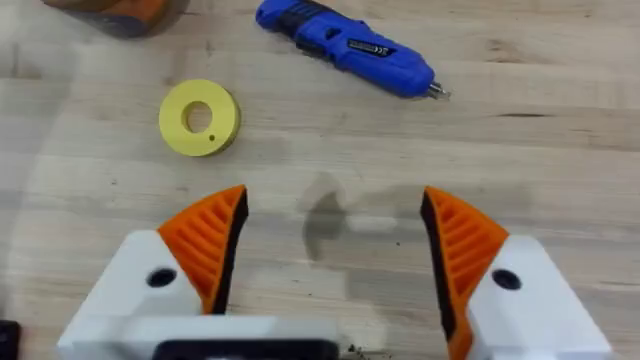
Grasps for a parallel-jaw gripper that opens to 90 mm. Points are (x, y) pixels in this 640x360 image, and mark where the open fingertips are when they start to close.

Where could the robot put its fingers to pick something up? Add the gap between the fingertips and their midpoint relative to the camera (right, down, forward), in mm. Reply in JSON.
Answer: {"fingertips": [[179, 161], [201, 121]], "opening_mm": 53, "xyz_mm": [-154, -38, 420]}

